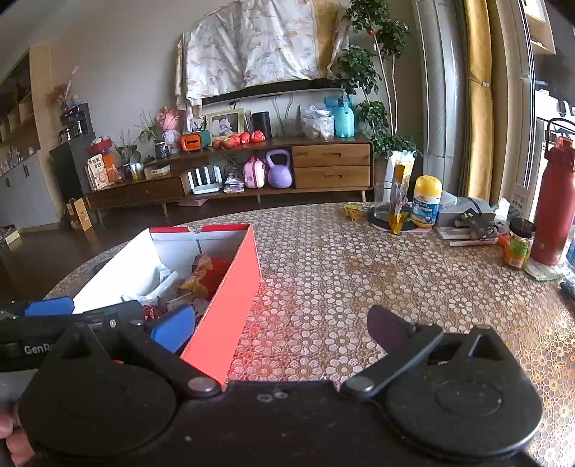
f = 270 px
the point at column 126, row 49 depth estimate:
1.56 metres.
nearer of the point at column 275, row 150 and the point at column 149, row 263:
The point at column 149, row 263.
distance from the point at column 176, row 125 to the point at column 275, row 150:
0.87 metres.
the point at column 234, row 127 distance to camera:
1.88 metres.
depth at the point at column 344, row 85:
1.45 metres.
the point at column 176, row 125 z-depth:
1.86 metres.
